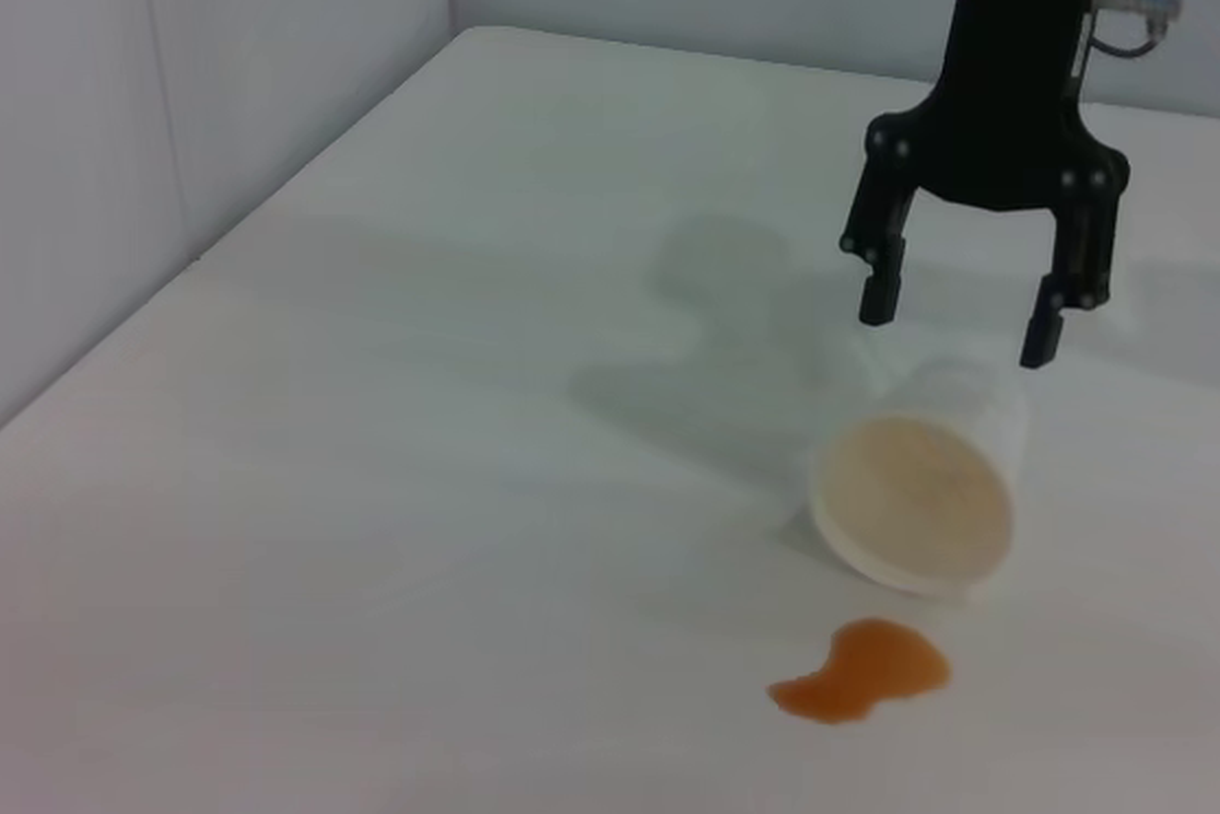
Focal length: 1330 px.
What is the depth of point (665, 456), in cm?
53.3
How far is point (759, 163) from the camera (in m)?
0.771
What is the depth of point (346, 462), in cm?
51.8
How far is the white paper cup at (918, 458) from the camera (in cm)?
48.0
